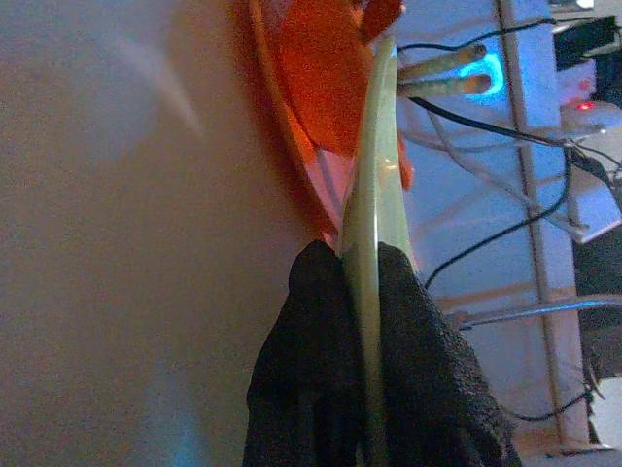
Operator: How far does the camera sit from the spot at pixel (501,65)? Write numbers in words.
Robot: forty-one centimetres
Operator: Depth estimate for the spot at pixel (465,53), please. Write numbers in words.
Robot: thirteen centimetres
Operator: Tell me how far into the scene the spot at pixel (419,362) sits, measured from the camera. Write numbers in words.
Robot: six centimetres
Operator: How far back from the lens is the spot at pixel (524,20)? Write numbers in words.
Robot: forty centimetres
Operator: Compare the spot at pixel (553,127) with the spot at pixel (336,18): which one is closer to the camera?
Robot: the spot at pixel (336,18)
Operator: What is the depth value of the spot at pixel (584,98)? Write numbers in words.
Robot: forty-nine centimetres
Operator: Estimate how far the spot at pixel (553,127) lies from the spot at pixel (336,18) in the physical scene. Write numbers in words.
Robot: thirty-six centimetres
